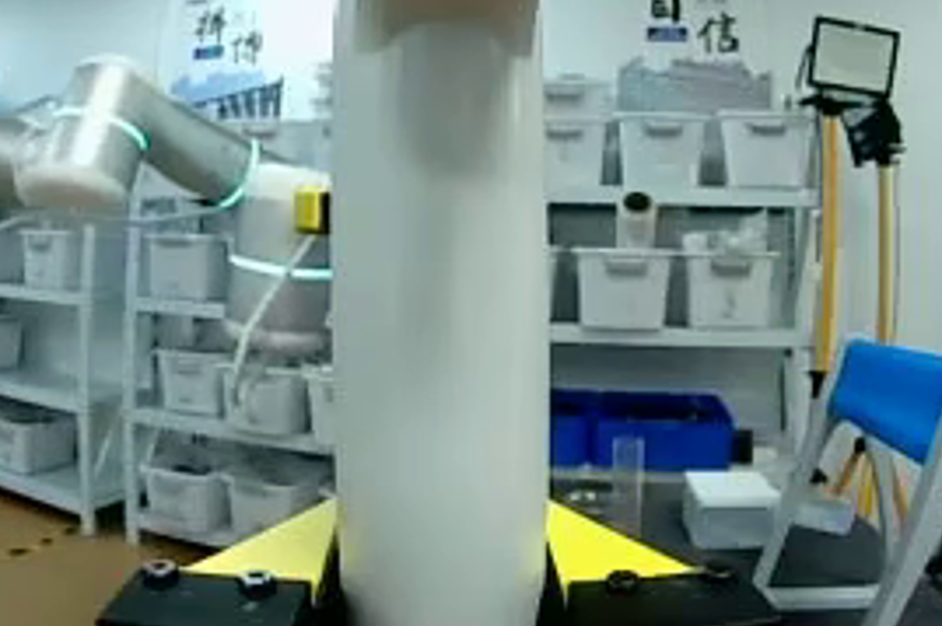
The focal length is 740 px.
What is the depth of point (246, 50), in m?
3.130
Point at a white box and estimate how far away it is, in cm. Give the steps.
Location: (621, 281)
Edges: (579, 288), (667, 288)
Size in the image = 667 - 579 = 88 px
Physical size ~ 25.4 cm
Depth = focal length * physical size / size in the image = 740 * 25.4 / 88 = 213.6 cm
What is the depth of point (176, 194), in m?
2.559
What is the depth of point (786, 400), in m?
2.429
